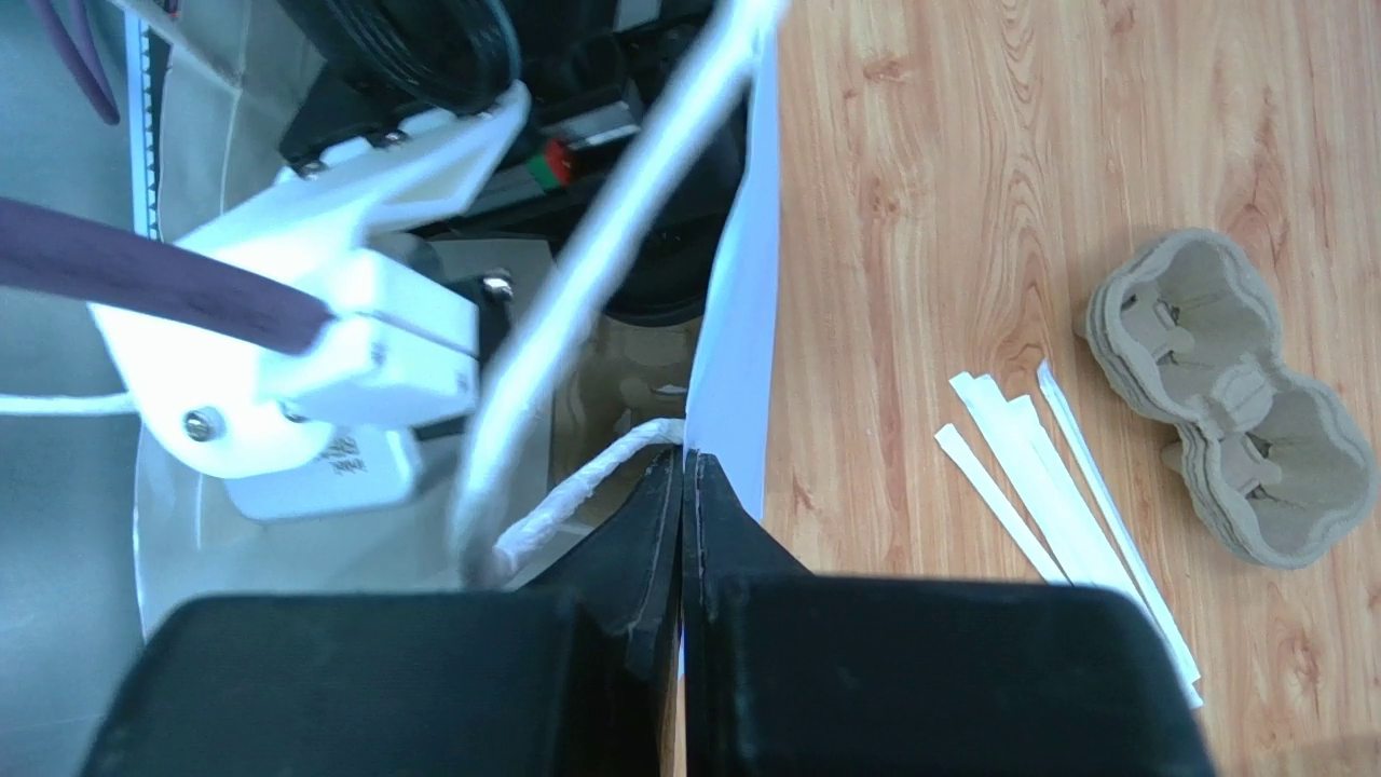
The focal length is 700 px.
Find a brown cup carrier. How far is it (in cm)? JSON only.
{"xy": [1273, 460], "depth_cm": 45.9}
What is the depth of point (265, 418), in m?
0.100
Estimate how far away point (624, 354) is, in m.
0.409
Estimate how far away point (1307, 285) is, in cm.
49.3
